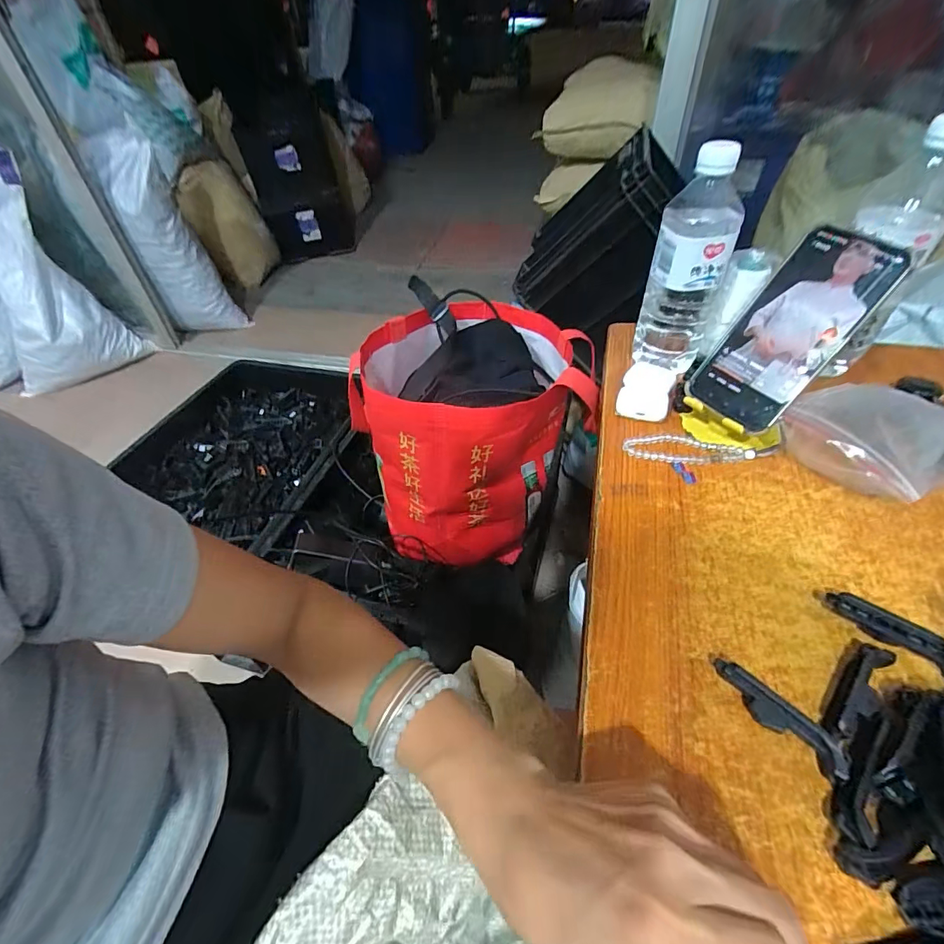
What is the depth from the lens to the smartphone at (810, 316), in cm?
38.8
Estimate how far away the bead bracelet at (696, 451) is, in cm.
42.4
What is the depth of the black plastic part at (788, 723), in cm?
26.2
